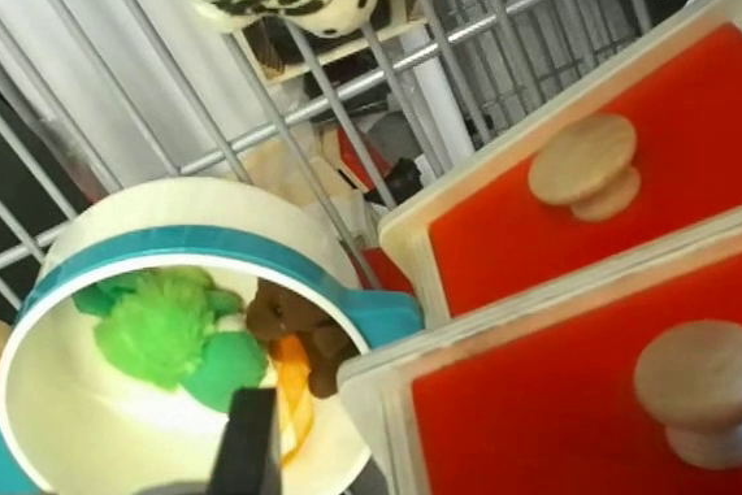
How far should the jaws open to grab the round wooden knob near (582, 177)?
3.1 centimetres
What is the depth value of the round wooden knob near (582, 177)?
26.6 centimetres
